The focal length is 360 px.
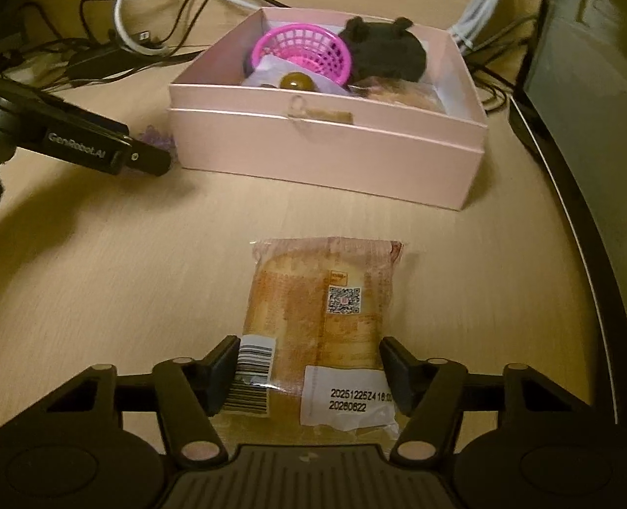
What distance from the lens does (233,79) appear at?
288 mm

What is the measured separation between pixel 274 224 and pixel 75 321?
0.432 feet

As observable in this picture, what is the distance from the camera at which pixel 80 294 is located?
0.183 m

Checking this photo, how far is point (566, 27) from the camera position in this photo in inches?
8.28

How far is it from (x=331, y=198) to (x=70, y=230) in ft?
0.593

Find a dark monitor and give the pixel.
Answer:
(623, 121)

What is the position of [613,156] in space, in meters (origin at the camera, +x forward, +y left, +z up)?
(0.165, -0.186, 0.061)

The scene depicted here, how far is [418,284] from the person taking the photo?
7.77 inches

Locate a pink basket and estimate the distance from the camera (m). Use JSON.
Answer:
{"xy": [304, 50], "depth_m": 0.300}

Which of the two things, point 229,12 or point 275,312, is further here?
point 229,12

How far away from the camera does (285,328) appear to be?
128 millimetres

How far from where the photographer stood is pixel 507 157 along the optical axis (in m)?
0.281

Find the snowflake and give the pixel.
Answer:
(156, 137)

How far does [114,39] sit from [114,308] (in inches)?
14.55

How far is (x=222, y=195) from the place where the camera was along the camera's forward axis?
235 mm

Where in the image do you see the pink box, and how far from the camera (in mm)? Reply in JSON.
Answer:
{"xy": [329, 151], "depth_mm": 218}

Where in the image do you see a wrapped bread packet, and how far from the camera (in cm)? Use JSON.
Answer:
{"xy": [321, 327], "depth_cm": 12.9}

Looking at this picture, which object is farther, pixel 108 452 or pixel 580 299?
pixel 580 299

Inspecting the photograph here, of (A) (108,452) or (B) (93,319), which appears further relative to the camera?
(B) (93,319)

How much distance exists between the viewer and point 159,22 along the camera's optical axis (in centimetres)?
37.7

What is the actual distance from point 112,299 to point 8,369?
8.2 cm

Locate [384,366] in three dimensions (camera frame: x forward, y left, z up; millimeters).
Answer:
(119, -24, -38)
